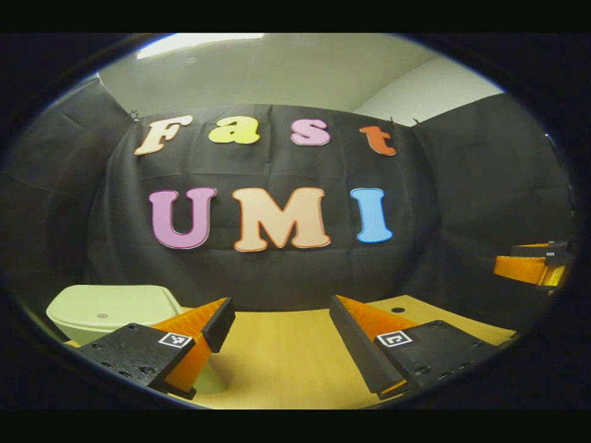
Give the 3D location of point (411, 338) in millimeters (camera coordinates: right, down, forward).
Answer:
(56, 62, 63)

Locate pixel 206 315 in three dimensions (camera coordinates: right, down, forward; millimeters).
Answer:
(-58, 72, 105)

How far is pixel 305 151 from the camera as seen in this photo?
80.5cm

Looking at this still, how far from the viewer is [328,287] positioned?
2.353 ft

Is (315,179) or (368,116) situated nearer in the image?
(315,179)

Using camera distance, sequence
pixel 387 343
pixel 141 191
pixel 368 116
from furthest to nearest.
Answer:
pixel 368 116 → pixel 141 191 → pixel 387 343

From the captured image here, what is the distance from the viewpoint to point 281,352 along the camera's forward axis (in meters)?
0.436

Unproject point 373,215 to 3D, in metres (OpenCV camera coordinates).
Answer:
(0.323, -0.031, 0.751)

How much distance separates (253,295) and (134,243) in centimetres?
57.9

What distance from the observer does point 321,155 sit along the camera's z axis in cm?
80.7

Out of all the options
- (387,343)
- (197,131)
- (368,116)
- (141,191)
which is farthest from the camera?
(368,116)

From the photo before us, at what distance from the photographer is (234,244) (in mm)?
673

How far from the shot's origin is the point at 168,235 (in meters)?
0.649

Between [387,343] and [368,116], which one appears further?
[368,116]

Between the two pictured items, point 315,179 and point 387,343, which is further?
point 315,179

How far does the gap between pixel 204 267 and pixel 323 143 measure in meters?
0.807

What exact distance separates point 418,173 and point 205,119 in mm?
1138

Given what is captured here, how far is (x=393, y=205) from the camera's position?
2.531 feet

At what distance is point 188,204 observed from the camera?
673 millimetres

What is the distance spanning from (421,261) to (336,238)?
428mm

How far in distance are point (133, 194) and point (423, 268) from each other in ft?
4.442

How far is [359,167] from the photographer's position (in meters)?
0.810

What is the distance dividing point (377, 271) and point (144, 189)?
3.516ft
